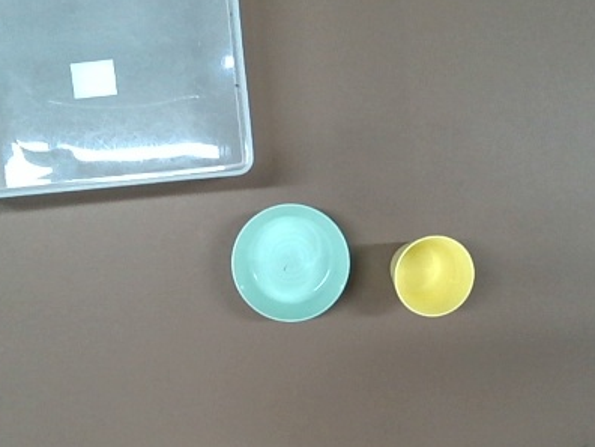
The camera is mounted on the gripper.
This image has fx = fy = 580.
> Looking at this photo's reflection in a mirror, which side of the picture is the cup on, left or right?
left
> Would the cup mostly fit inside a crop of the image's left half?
no
